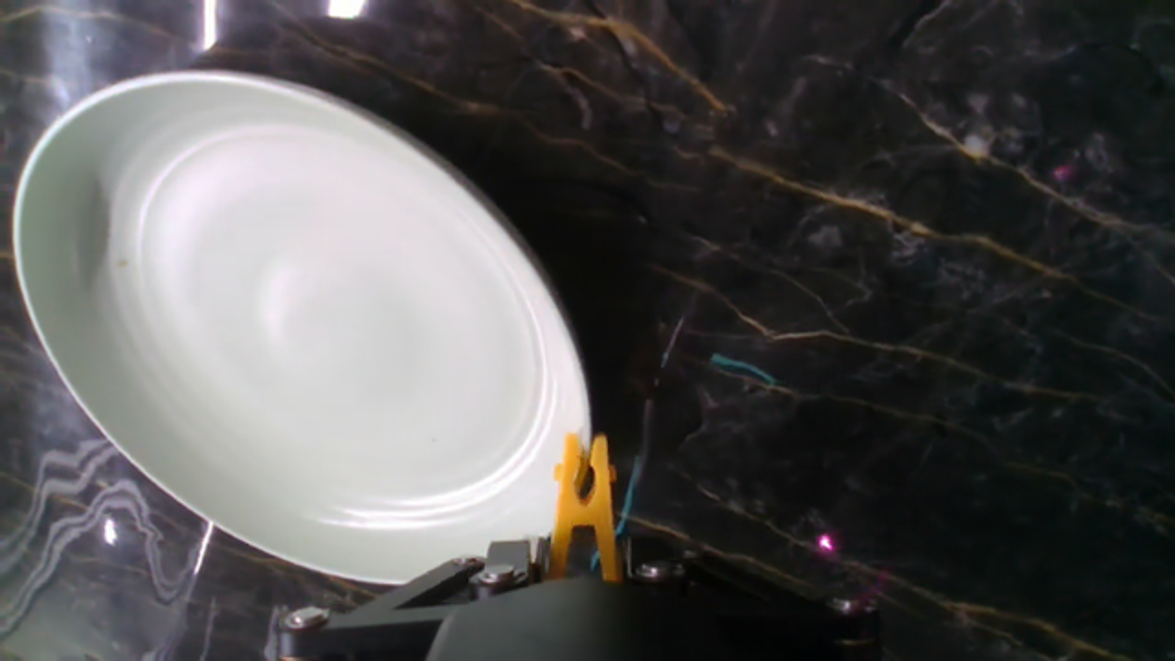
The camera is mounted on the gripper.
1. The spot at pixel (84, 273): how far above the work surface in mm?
Its height is 15 millimeters.
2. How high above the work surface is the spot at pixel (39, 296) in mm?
It's 26 millimeters up.
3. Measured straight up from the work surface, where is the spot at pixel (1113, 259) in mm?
Its height is 0 millimeters.
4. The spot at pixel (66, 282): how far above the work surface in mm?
It's 20 millimeters up.
